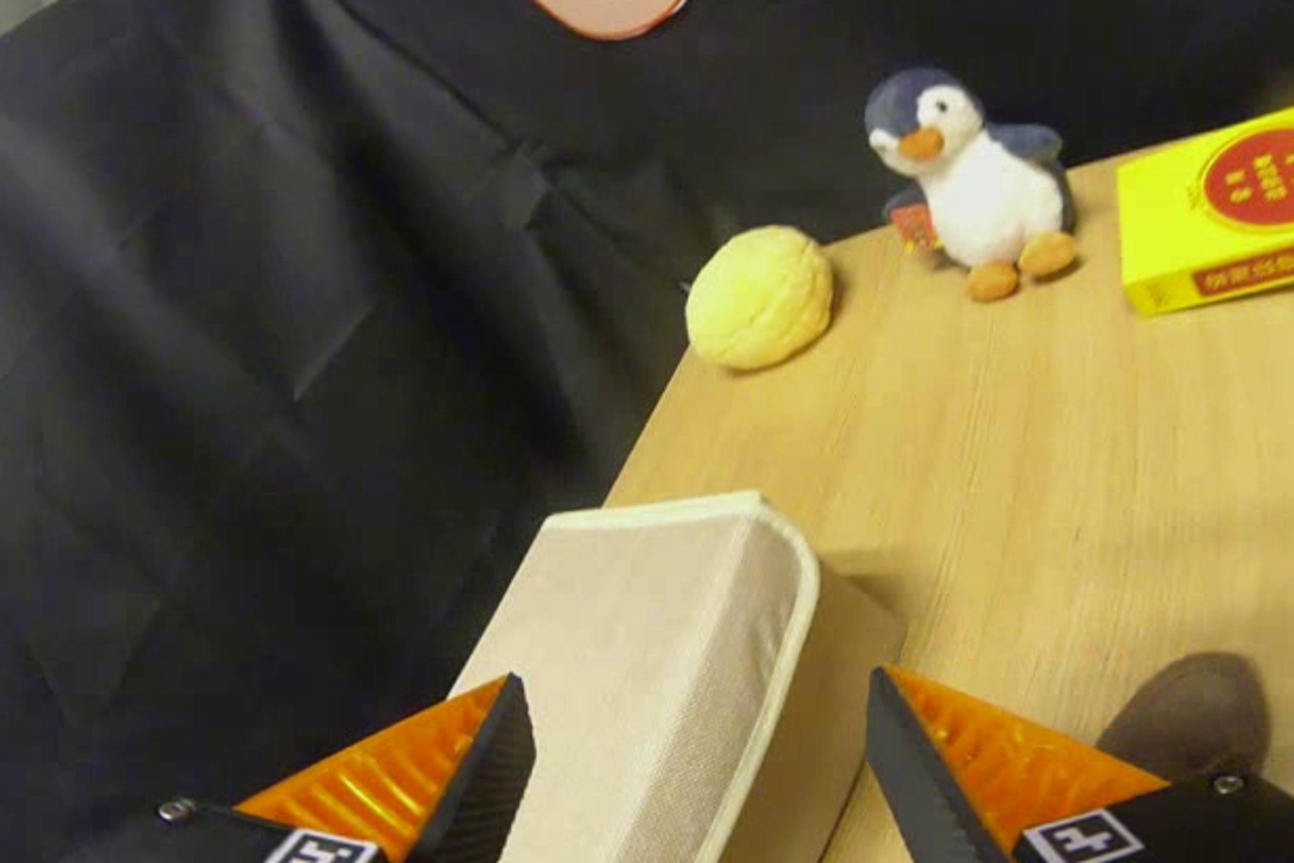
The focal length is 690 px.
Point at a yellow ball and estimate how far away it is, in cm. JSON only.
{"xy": [754, 308], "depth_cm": 67.0}
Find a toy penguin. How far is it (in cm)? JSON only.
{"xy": [987, 171], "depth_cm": 51.0}
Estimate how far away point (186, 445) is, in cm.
74.4
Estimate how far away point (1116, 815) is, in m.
0.06
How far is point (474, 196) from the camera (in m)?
1.05
